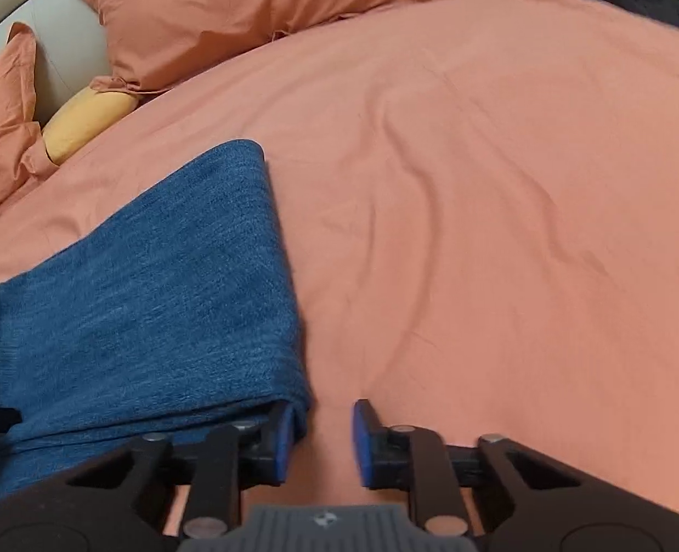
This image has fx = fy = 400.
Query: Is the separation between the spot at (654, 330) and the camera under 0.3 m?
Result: Yes
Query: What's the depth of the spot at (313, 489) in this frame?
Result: 0.131 m
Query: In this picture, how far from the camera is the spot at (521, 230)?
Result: 0.185 m
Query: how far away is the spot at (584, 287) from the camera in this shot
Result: 0.156 m
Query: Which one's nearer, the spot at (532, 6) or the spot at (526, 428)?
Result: The spot at (526, 428)
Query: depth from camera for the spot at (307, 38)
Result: 0.532 m
